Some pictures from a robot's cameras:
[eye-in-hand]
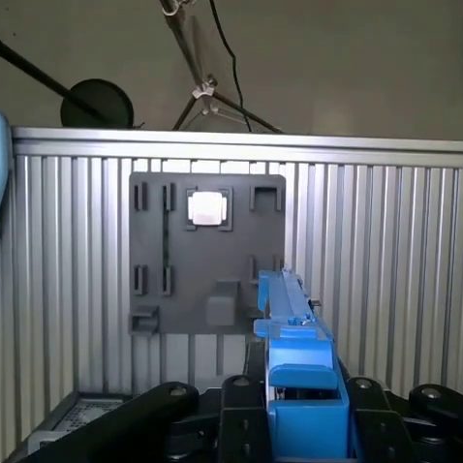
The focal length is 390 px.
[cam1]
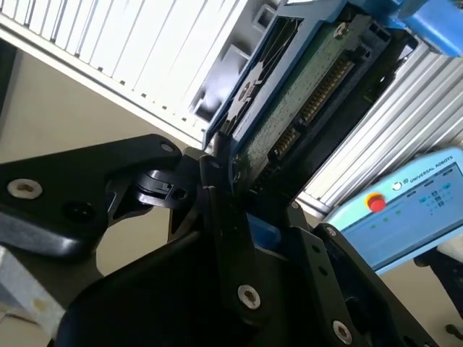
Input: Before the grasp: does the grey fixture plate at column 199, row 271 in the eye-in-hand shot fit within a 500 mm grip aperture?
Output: Yes.
